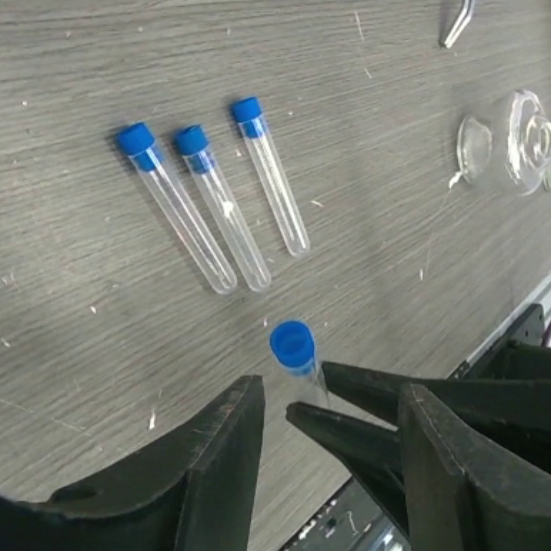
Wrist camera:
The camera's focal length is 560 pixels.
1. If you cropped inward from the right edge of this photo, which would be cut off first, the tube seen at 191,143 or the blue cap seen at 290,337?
the blue cap
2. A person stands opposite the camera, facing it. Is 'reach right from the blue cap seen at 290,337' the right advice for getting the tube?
yes
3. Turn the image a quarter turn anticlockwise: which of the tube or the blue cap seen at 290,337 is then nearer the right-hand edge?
the blue cap
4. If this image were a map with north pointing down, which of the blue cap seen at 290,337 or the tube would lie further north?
the blue cap
